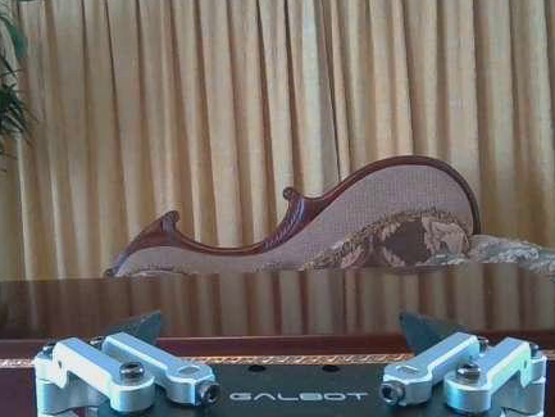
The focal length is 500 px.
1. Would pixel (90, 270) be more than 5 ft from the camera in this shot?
yep
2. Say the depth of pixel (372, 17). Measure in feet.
It's roughly 9.0 ft from the lens.
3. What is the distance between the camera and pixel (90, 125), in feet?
About 9.4 ft.
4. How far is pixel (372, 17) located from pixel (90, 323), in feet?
Approximately 8.1 ft.
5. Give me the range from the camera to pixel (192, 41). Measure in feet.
9.2 ft or so.
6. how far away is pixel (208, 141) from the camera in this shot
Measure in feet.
Depth: 9.3 ft.
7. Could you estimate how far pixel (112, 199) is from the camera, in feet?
About 9.5 ft.
